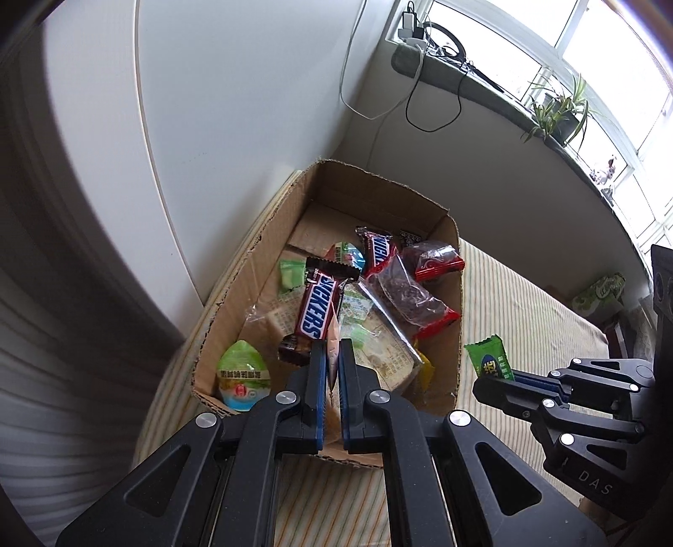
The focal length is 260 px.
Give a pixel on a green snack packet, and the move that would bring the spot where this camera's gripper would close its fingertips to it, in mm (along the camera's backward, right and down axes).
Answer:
[488, 357], offset (12, 86, 7)

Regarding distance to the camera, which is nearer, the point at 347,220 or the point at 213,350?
the point at 213,350

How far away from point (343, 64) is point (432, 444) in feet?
1.450

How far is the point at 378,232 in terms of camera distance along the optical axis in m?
0.273

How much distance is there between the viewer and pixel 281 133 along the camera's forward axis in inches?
9.24

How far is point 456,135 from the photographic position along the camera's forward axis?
1.747ft

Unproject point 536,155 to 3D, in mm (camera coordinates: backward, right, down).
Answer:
(-466, 546, -332)

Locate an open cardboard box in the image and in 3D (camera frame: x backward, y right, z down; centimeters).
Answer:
(260, 269), at (-20.8, -5.9, -0.9)

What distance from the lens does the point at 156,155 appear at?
0.093 metres

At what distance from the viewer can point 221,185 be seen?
0.173m

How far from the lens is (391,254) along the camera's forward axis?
22.3 cm

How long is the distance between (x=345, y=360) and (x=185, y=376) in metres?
0.157

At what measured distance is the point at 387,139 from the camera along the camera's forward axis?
604mm

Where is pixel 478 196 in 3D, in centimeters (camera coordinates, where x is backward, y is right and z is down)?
(-63.9, 42.8, -24.3)

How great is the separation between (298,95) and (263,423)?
0.283 m

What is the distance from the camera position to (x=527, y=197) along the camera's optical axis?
22.51 inches

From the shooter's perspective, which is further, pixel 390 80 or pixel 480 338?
pixel 390 80

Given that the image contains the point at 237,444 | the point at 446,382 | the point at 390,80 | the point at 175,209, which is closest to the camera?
the point at 237,444

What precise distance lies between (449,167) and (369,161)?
228 millimetres
